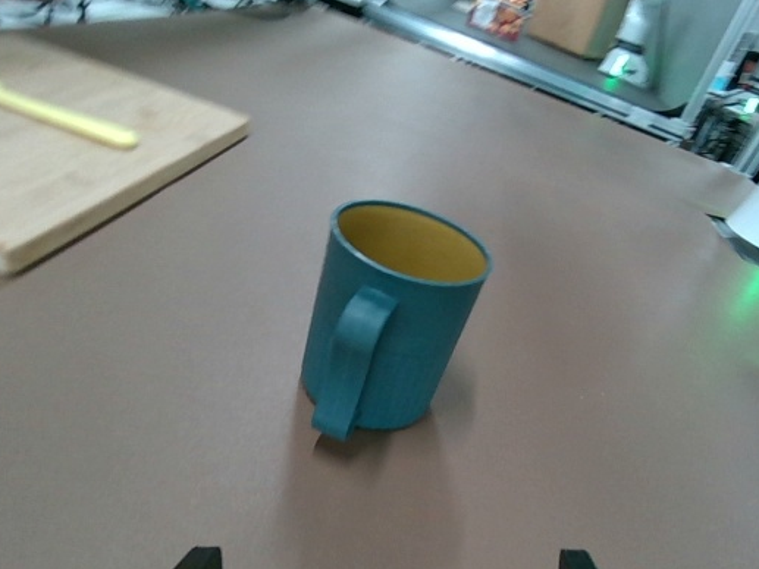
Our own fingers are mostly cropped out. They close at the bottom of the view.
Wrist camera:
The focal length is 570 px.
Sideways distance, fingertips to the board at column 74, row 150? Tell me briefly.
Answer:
Roughly 243mm to the left for the board.
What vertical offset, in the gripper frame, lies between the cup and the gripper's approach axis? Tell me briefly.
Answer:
Should be 61mm up.
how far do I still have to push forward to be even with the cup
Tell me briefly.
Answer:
The cup: 94mm.
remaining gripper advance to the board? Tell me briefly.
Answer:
It's 254mm.
